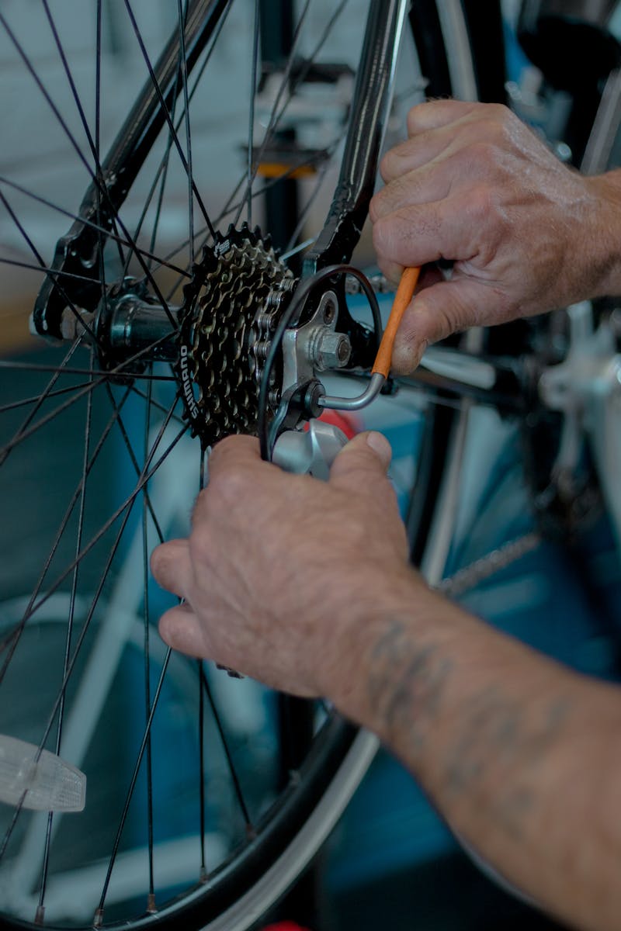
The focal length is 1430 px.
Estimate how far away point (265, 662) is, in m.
0.55
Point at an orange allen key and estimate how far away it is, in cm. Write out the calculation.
Pixel: (383, 348)
Edges: (350, 410), (419, 268)
Size in the image = sqrt((419 - 350)^2 + (410 - 268)^2) = 158 px
Real size: about 7.0 cm
Distance = focal length * real size / size in the image = 1430 * 7.0 / 158 = 63.4 cm
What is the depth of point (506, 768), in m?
0.48
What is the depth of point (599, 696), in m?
0.49
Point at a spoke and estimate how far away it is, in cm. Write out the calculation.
Pixel: (68, 638)
Edges: (40, 922), (91, 350)
Size in the image = sqrt((91 - 40)^2 + (922 - 350)^2) = 574 px
Real size: about 28.4 cm
Distance = focal length * real size / size in the image = 1430 * 28.4 / 574 = 70.8 cm
